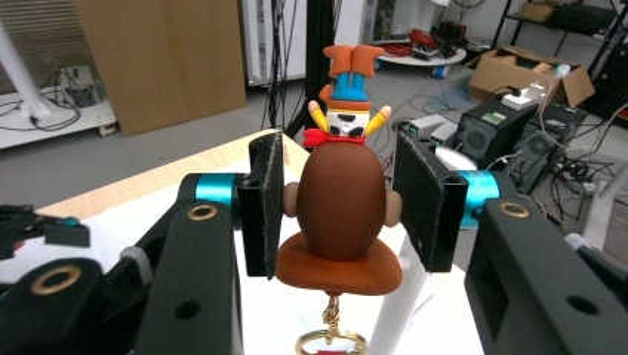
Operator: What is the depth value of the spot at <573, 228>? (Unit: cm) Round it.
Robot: Roughly 131 centimeters.
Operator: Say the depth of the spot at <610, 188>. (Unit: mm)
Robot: 1370 millimeters or so.
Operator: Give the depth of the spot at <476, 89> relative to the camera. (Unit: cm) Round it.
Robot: 215 centimeters, roughly.
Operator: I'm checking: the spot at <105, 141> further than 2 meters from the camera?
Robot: Nope.
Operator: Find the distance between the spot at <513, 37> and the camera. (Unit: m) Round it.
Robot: Roughly 2.57 meters from the viewpoint.
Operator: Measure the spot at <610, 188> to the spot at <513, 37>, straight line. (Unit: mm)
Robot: It comes to 1705 millimeters.
